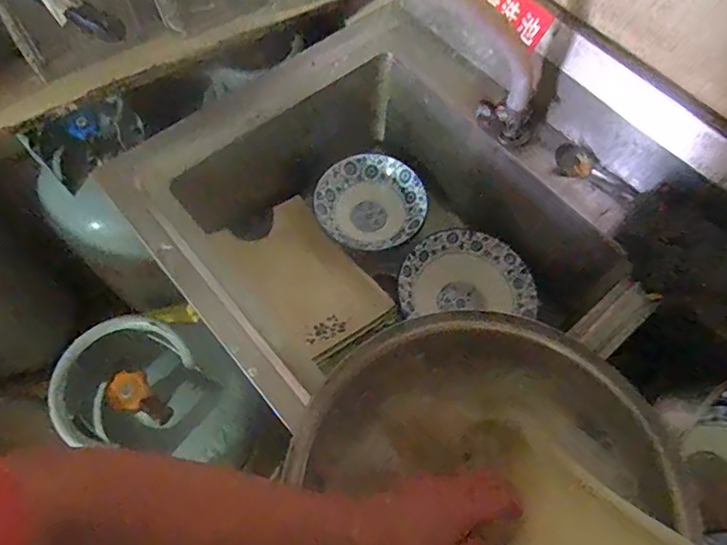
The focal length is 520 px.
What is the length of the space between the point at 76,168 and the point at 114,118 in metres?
0.124

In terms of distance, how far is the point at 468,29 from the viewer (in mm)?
820

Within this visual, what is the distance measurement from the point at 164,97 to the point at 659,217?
85.4 cm

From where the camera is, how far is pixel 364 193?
972 millimetres

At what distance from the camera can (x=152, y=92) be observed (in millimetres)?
951

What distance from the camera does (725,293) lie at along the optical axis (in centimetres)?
64.3

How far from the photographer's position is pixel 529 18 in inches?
28.29

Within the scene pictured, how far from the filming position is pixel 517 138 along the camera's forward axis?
0.775 meters

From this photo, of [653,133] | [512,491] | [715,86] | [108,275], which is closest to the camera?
[512,491]

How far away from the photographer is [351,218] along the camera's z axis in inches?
38.07

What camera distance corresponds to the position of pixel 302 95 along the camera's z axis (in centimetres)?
81.6

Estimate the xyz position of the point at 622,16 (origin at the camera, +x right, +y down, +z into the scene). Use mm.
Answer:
(319, -316, 648)

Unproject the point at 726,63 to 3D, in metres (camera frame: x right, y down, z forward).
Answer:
(0.405, -0.234, 0.586)

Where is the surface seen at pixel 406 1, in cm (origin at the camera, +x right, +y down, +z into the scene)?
(6.7, -42.9, 83.0)

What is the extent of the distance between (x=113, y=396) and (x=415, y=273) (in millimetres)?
491

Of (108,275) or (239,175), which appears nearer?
(239,175)

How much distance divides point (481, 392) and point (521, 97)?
40.5 centimetres

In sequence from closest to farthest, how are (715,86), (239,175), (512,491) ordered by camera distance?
(512,491), (715,86), (239,175)

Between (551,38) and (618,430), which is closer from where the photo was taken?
(618,430)

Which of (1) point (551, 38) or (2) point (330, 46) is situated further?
(2) point (330, 46)

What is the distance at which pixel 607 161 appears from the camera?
0.744 meters

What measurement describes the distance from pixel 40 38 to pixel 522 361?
91.6cm

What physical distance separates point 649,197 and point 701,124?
0.348 ft
